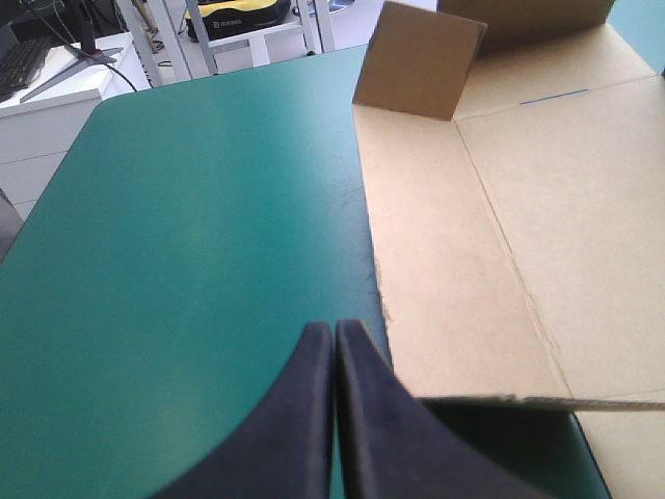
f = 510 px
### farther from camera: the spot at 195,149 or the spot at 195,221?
spot at 195,149

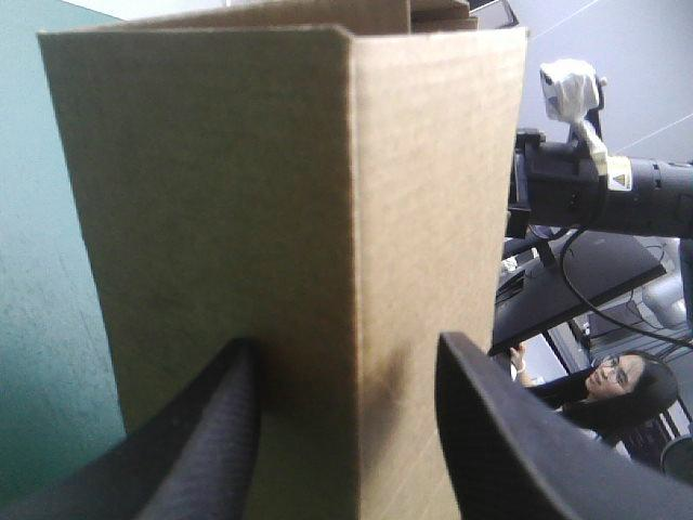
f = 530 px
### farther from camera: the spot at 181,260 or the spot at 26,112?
spot at 26,112

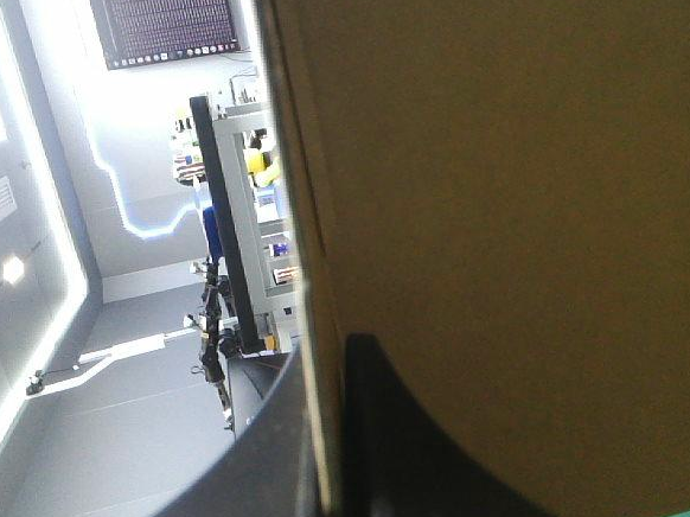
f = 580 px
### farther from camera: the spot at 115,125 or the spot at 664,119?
spot at 115,125

